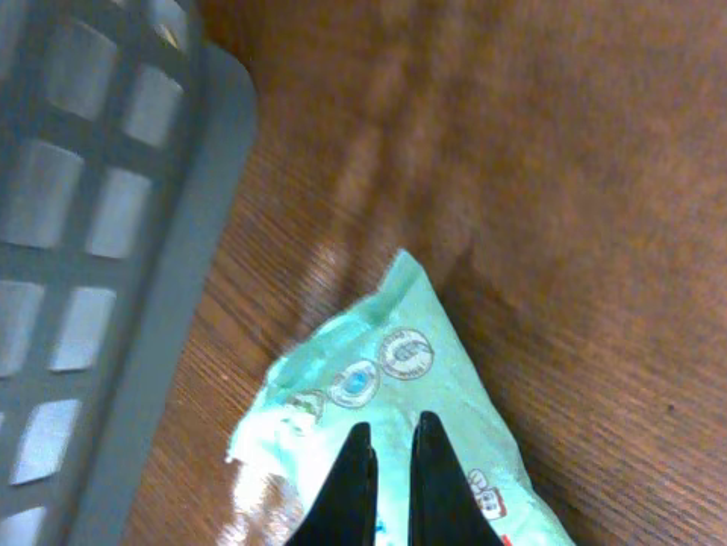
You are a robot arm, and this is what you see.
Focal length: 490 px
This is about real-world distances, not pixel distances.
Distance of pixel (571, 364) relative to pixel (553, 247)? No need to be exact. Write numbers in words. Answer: three centimetres
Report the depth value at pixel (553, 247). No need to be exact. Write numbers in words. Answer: fourteen centimetres
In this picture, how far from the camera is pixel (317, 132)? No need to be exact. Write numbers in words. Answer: nineteen centimetres
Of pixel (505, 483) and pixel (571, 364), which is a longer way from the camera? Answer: pixel (571, 364)
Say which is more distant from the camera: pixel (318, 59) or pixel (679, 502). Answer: pixel (318, 59)
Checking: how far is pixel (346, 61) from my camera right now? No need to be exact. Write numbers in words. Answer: nineteen centimetres
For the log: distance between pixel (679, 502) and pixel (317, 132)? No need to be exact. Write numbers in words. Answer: sixteen centimetres
